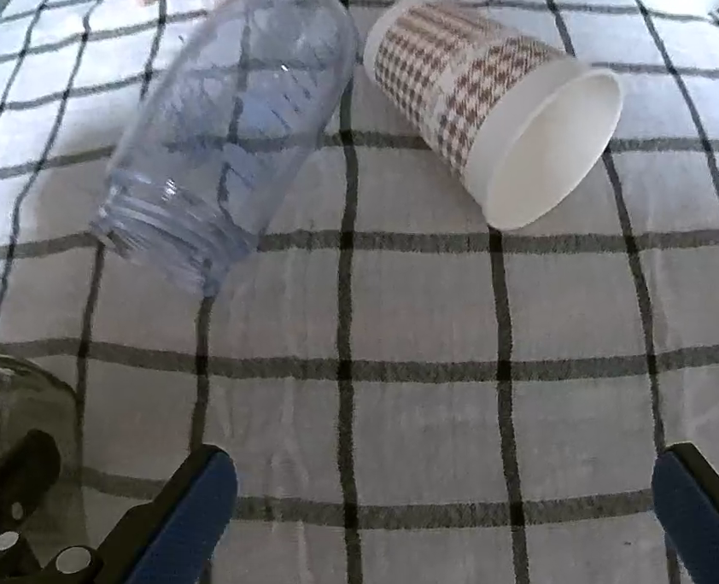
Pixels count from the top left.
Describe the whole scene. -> A white cloth with a dark grid pattern covers the surface. A clear, open-necked bottle and a paper cup with a brown and white pattern lie on it near the top of the view. Two blue-padded gripper fingers reach in from the bottom corners, and part of a clear, rounded object shows at the left edge.
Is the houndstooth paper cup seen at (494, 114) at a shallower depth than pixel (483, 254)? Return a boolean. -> True
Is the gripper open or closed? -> The gripper is open.
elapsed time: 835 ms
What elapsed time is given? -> The elapsed time given is 835 ms.
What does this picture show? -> A robot gripper is over a checked cloth on which a clear bottle and a patterned paper cup are lying on their sides.
